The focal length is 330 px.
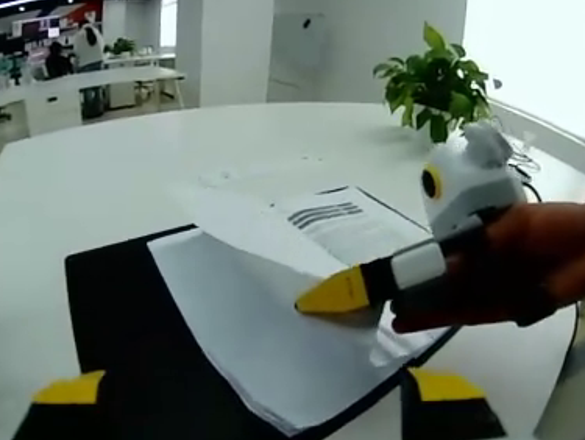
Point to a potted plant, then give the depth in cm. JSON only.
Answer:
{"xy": [436, 86], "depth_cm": 85.3}

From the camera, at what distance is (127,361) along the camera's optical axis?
24.1 cm

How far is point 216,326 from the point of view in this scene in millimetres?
290

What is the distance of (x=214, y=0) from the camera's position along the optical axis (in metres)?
2.31

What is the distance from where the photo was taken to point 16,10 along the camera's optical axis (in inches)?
151.40

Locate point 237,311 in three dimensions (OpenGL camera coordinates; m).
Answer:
(-0.052, -0.089, -0.310)

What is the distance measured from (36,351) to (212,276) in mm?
207

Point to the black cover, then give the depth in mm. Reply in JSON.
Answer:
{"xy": [159, 383], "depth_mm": 230}

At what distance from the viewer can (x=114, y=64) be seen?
12.556 feet

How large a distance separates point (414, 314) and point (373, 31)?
3073mm

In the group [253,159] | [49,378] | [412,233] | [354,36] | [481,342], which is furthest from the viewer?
[354,36]

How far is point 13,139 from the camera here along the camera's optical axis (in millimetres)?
2929

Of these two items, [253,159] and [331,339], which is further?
[253,159]

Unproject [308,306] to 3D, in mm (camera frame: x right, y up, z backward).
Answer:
(11, -57, -212)

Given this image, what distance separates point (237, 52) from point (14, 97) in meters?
1.94

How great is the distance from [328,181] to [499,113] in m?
2.21

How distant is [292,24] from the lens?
10.424ft

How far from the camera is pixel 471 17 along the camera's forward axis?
1.95 m

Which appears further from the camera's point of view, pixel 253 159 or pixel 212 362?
pixel 253 159
